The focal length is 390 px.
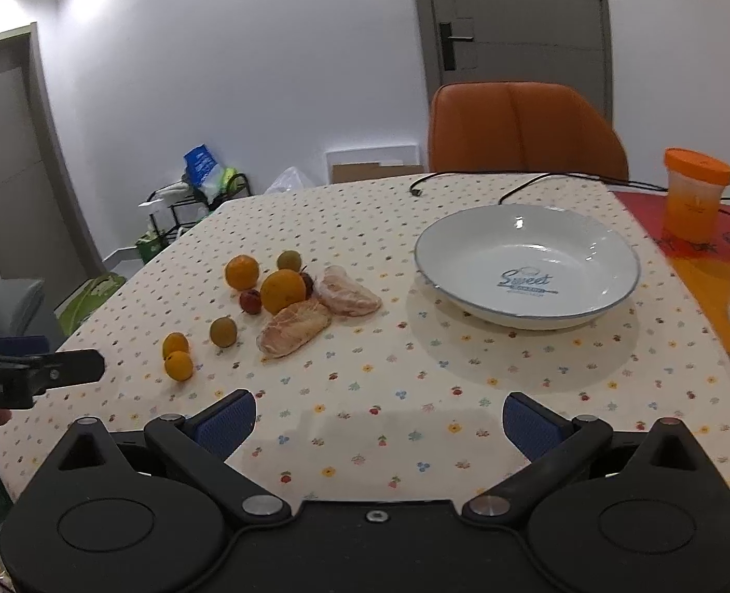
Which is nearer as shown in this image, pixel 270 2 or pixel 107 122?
pixel 270 2

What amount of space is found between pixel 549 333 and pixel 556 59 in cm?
167.7

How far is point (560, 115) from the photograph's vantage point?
702mm

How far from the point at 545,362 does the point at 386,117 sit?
5.536 feet

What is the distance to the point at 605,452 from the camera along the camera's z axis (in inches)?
2.84

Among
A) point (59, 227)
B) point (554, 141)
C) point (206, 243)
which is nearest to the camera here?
point (206, 243)

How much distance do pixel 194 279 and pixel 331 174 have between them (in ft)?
4.963

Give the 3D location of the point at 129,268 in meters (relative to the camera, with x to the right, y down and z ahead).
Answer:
(-1.706, -0.206, 2.433)

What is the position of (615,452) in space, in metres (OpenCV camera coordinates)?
(0.058, 0.037, 0.072)

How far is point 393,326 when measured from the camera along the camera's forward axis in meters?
0.317

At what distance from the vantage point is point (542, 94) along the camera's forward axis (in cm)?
70.7

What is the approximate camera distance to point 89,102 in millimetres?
1853

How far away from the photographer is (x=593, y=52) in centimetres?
126.1

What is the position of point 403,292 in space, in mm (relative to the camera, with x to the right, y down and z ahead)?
(35, -4, 357)

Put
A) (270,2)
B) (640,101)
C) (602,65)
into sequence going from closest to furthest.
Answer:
(640,101), (602,65), (270,2)

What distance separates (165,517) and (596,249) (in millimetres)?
394

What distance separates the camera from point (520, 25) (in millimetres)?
1296

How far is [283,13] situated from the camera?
4.810 ft

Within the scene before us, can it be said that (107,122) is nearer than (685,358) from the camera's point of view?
No

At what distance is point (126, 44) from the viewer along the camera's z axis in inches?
63.41

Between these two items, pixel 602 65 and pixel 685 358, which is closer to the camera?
pixel 685 358

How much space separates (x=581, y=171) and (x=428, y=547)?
877 mm

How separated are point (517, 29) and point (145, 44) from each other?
6.466 feet
